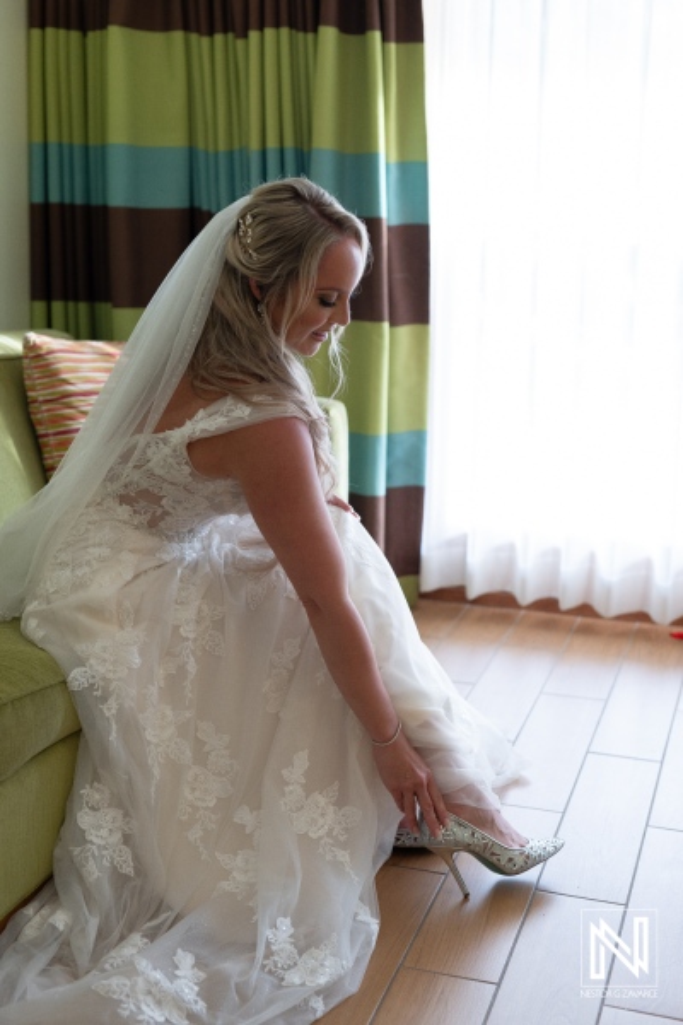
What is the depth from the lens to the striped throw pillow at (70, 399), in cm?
275.4
